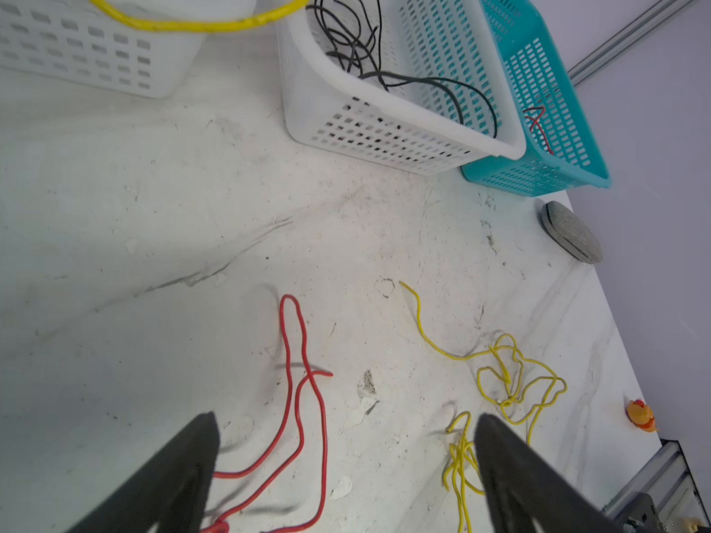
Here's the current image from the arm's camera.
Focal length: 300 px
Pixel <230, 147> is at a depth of 25 cm.
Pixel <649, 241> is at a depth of 60 cm.
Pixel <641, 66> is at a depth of 62 cm.
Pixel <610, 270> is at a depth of 66 cm.
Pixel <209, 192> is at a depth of 23 cm.
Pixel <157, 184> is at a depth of 21 cm.
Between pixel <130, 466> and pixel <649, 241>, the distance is 84 cm.
